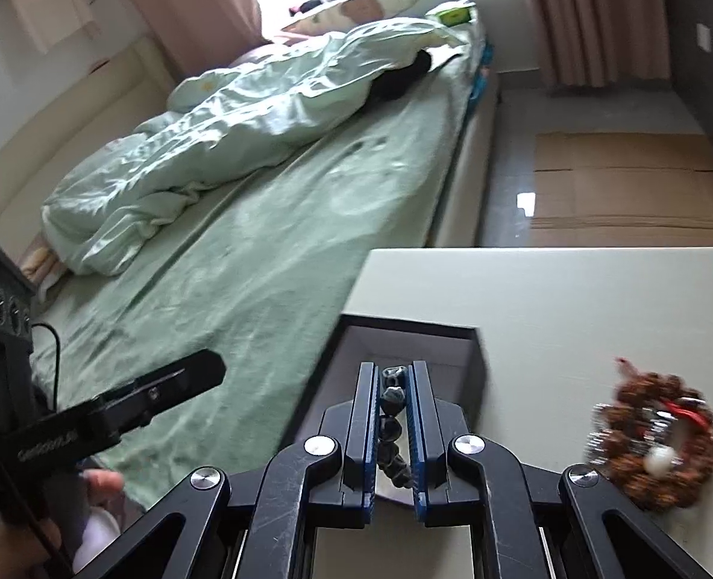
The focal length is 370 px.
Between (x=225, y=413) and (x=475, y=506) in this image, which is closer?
(x=475, y=506)

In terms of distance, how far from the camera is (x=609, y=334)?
22.2 cm

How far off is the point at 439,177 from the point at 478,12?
1203mm

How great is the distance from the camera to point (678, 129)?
844 millimetres

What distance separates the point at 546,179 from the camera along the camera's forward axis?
0.983 m

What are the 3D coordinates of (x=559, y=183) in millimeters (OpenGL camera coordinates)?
(596, 314, -950)

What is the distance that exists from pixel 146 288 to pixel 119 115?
186.8 cm

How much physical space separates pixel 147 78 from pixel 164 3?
20.82 inches

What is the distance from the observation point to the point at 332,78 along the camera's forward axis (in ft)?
2.317

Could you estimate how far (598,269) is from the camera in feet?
0.842

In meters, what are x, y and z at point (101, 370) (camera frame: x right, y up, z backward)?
(-0.423, -0.134, -0.498)

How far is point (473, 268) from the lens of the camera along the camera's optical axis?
0.318 metres

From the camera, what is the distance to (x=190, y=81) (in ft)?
4.134

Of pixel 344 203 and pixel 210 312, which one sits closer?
pixel 210 312

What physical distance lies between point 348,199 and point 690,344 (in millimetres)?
427

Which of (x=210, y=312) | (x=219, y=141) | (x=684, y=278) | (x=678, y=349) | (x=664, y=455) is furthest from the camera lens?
(x=219, y=141)

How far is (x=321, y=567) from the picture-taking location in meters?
0.203

